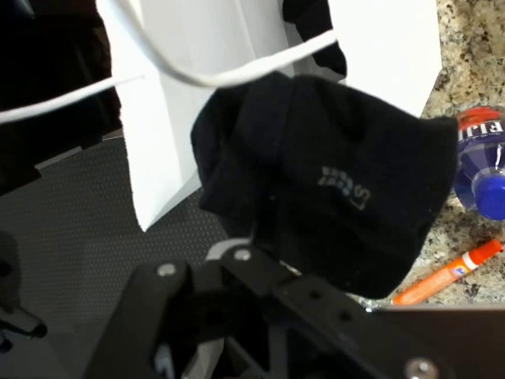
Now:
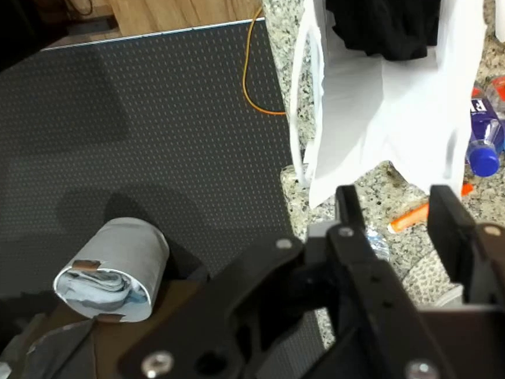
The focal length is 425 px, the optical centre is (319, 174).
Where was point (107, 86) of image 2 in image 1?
hidden
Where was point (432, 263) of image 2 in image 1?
hidden
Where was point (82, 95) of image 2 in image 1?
hidden
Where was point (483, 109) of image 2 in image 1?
[498, 130]
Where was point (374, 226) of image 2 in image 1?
[374, 302]
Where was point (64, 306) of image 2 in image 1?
out of view
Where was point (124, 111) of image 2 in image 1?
hidden
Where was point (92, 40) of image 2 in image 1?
hidden
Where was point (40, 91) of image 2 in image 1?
[115, 176]
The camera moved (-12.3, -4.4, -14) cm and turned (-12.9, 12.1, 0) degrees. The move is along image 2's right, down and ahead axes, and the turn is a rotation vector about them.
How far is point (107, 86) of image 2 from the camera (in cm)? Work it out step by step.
In image 1: hidden, so can't triangulate
Depth by eye ≈ 162.6 cm
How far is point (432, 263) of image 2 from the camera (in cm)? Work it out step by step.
In image 1: hidden, so can't triangulate
Depth by eye ≈ 65.4 cm
